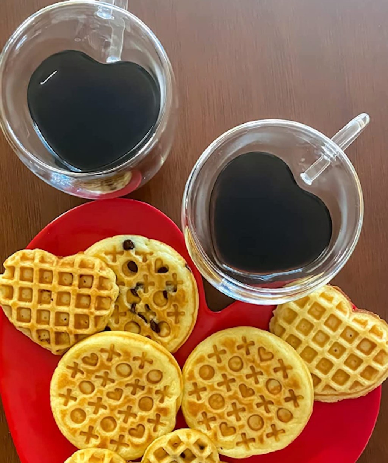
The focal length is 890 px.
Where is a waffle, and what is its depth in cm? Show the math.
Location: (116, 393)
Edge pixels: (50, 403), (181, 383)
Apparent size = √((181 - 50)² + (403 - 383)²) = 133 px
Actual size ≈ 8.0 cm
Depth = focal length · actual size / apparent size = 890 · 8.0 / 133 = 53.5 cm
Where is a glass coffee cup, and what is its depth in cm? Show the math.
Location: (308, 174)
Edge pixels: (212, 284), (359, 115)
Apparent size = √((359 - 212)² + (284 - 115)²) = 224 px
Actual size ≈ 13.5 cm
Depth = focal length · actual size / apparent size = 890 · 13.5 / 224 = 53.6 cm
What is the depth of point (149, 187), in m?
0.57
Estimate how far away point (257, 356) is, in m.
0.55
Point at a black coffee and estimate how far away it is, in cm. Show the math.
Location: (92, 107)
Edge pixels: (27, 95), (155, 119)
Apparent size = √((155 - 27)² + (119 - 95)²) = 130 px
Actual size ≈ 7.7 cm
Depth = focal length · actual size / apparent size = 890 · 7.7 / 130 = 52.7 cm
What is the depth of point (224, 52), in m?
0.57
